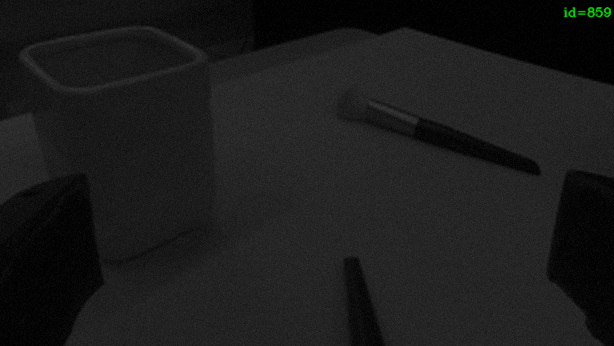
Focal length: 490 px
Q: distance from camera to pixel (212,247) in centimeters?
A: Close to 28.9 cm.
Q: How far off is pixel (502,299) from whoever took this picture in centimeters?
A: The depth is 27.0 cm.
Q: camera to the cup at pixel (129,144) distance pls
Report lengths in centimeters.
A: 23.4 cm from the camera.
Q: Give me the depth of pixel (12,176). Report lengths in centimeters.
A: I'd say 33.8 cm.
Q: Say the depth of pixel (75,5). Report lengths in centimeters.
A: Estimated at 139.7 cm.
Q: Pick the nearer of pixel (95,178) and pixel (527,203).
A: Pixel (95,178) is closer.
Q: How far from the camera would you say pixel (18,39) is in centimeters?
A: About 131.8 cm from the camera.
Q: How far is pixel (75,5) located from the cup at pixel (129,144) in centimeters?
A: roughly 139.8 cm
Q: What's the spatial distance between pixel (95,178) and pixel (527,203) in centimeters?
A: Somewhere around 28.0 cm.
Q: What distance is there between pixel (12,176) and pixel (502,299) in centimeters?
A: Roughly 33.1 cm in a straight line.
